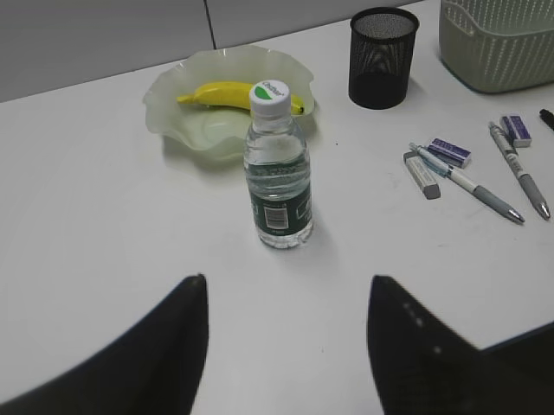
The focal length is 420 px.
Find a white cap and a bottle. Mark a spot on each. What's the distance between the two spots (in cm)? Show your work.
White cap: pixel (270, 95), depth ≈ 31.2 cm
Bottle: pixel (275, 149), depth ≈ 33.1 cm
Offset across the image ≈ 3.8 cm
Depth offset = 33.1 - 31.2 = 1.9 cm
Distance = sqrt(offset across the image^2 + depth offset^2) = sqrt(3.8^2 + 1.9^2) = 4.2 cm
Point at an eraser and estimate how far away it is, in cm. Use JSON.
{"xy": [421, 175], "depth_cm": 46.9}
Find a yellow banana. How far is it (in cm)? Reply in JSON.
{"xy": [229, 94], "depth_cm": 56.3}
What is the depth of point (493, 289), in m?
0.378
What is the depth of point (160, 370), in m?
0.080
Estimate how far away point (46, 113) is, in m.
0.620
